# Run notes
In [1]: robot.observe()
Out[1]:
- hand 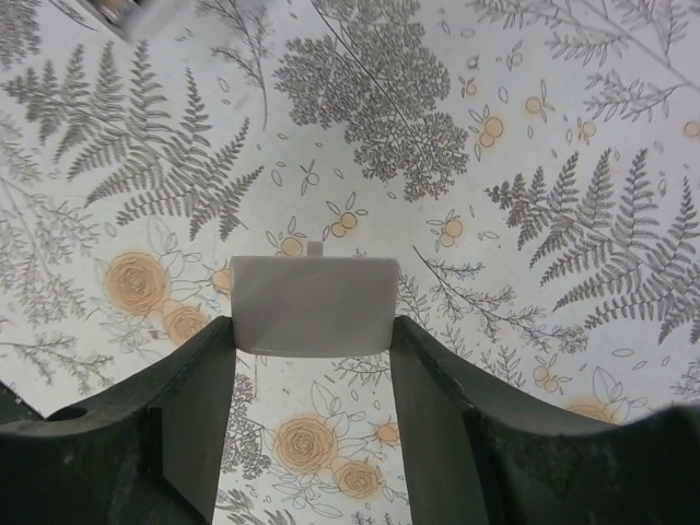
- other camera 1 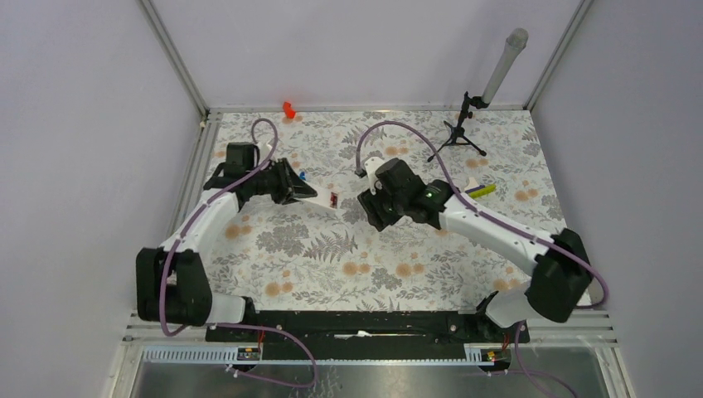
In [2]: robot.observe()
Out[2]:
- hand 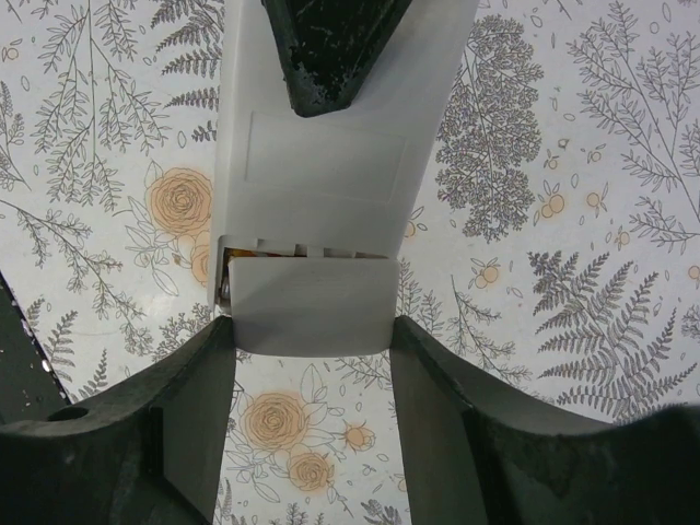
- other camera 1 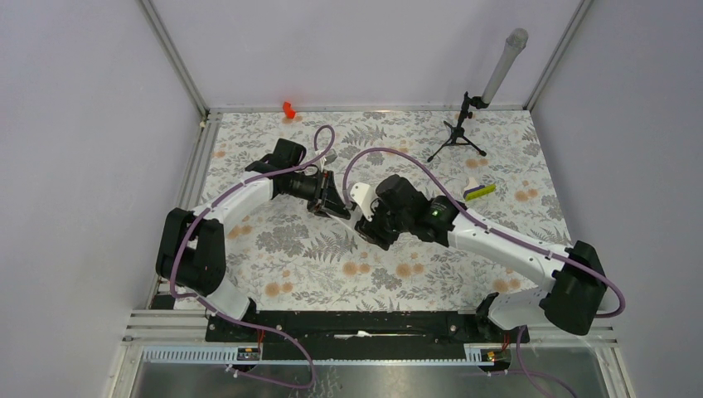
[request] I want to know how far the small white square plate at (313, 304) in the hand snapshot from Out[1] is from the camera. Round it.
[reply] 0.14 metres
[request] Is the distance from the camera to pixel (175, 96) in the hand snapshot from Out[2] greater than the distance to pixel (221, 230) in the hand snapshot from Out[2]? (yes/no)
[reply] Yes
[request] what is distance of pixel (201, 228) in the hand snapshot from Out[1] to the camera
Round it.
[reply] 0.28 metres
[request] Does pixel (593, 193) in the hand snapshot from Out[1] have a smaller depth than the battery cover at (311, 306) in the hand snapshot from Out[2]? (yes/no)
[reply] No
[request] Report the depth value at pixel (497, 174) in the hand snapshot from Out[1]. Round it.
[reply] 0.27 metres
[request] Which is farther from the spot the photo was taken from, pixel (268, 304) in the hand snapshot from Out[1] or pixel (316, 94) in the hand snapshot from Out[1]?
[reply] Pixel (316, 94) in the hand snapshot from Out[1]
